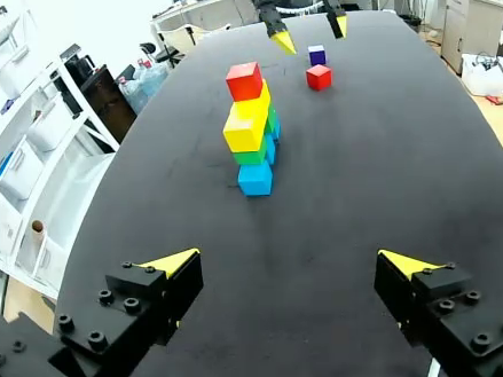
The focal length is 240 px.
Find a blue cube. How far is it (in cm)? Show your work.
Location: (254, 177)
Edges: (255, 165), (255, 195)
Size in the image = 195 - 165 = 30 px
Real size ≈ 3.4 cm
Distance = focal length * real size / size in the image = 240 * 3.4 / 30 = 27.2 cm
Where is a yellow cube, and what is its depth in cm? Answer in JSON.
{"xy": [244, 128], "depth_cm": 22.1}
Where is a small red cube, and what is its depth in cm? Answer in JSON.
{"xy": [317, 75], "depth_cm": 37.1}
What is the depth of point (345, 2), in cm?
237.6
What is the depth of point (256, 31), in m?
0.68
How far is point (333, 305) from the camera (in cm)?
18.7
